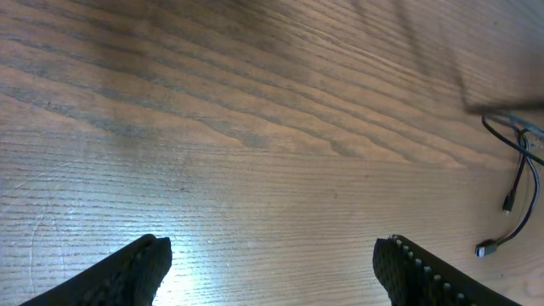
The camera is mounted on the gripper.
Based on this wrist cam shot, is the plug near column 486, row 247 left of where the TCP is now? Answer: no
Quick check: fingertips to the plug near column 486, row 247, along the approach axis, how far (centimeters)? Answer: 21.1 centimeters
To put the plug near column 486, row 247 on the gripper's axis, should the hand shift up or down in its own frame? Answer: down
